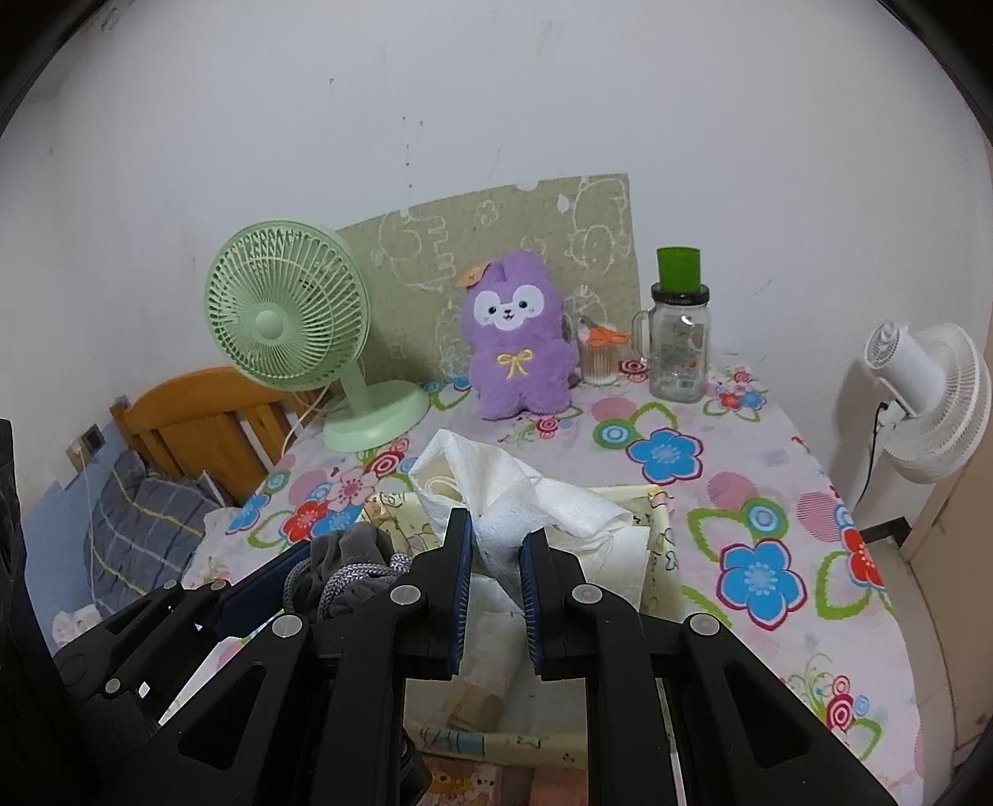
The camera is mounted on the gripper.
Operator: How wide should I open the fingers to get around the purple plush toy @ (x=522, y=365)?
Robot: approx. 0.121 meters
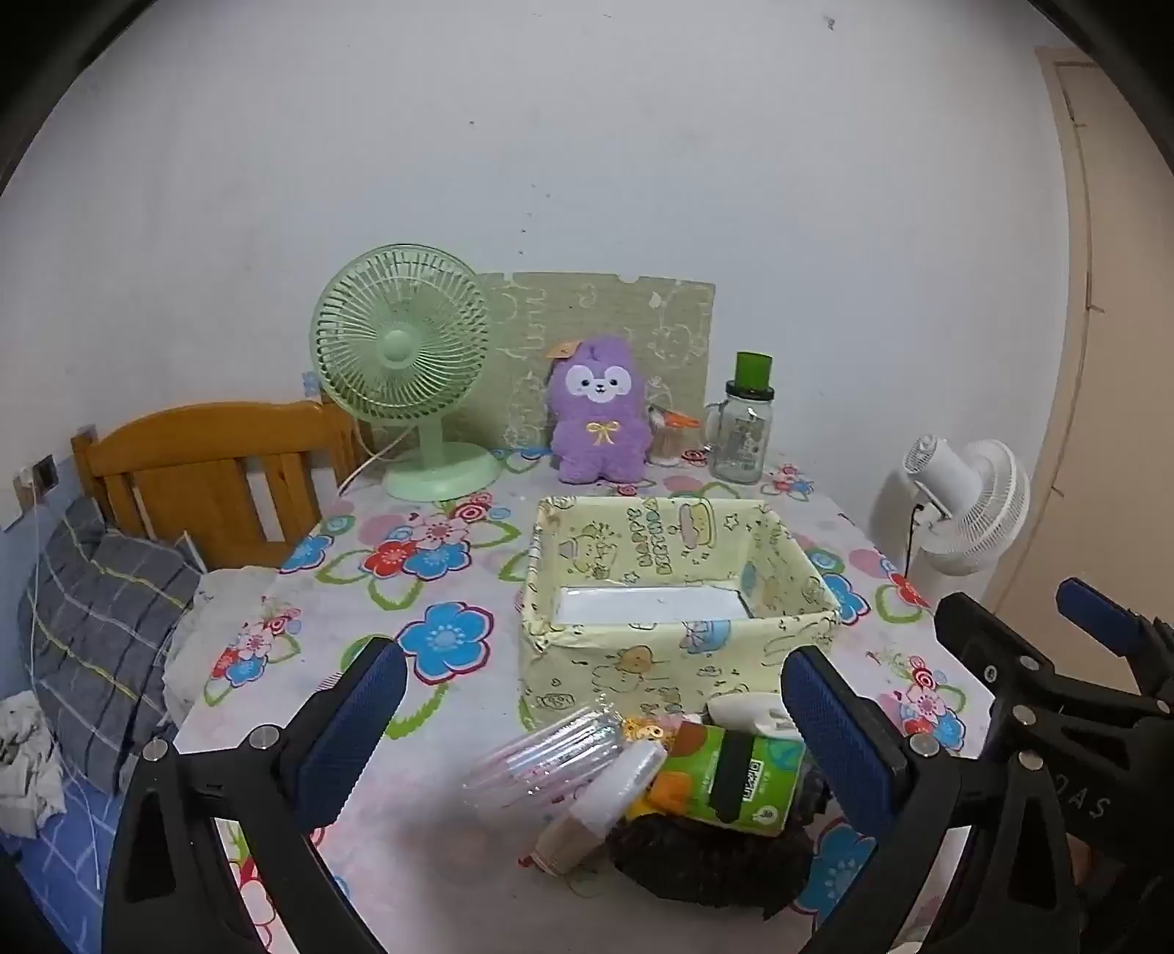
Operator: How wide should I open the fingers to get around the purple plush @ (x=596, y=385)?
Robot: approx. 0.125 meters
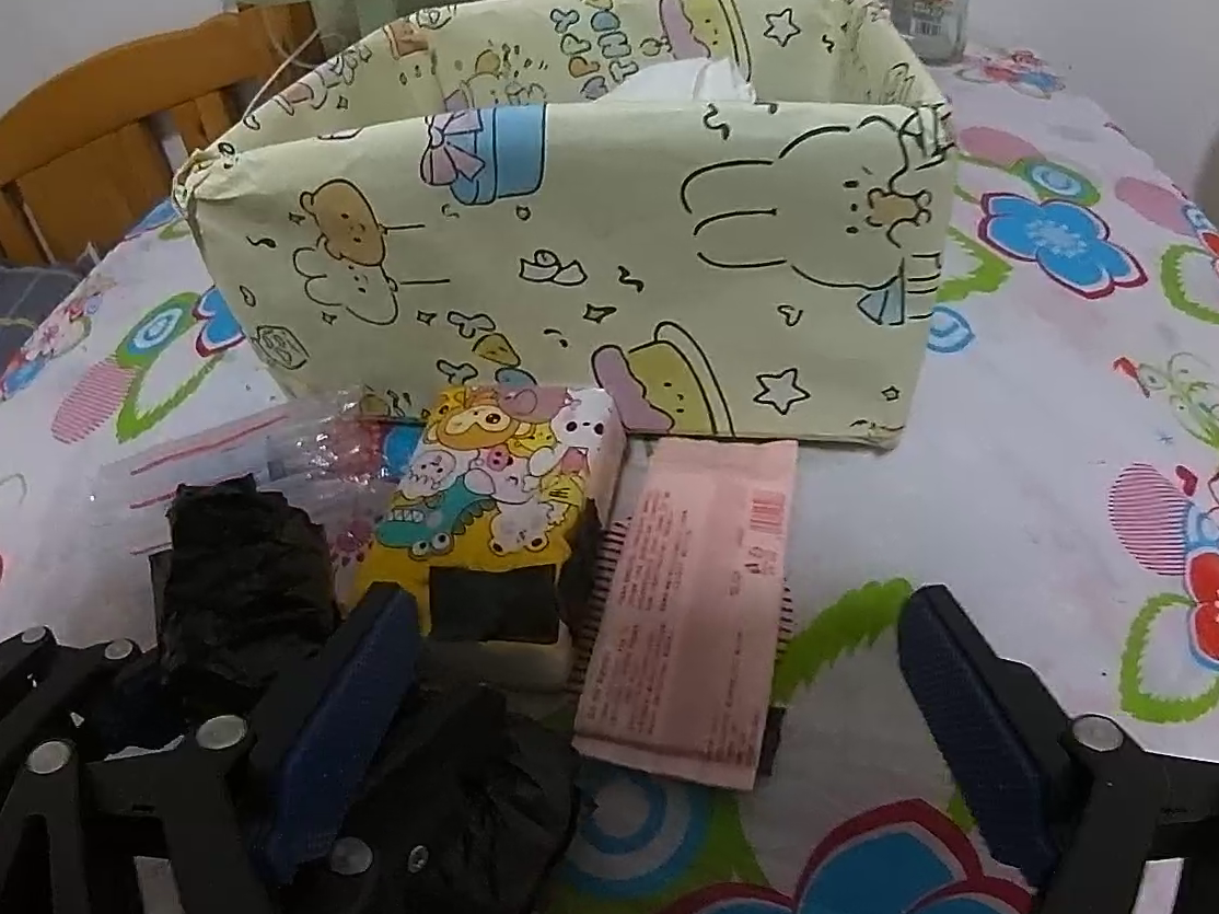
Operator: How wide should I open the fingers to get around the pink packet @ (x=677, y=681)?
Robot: approx. 0.039 meters
